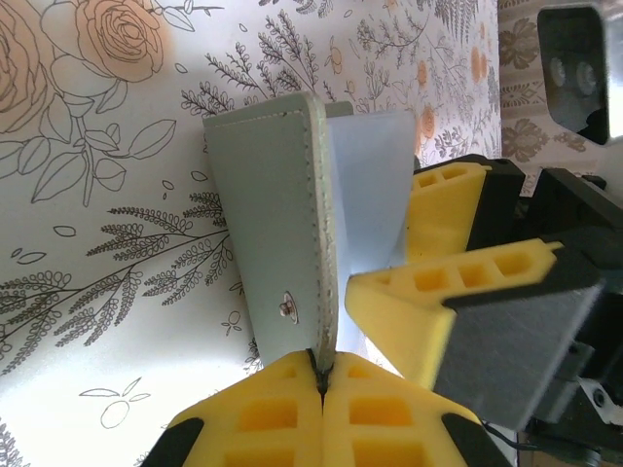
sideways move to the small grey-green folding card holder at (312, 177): Left 2 millimetres
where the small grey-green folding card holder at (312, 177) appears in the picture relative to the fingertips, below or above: Above
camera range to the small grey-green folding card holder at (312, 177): 75 millimetres
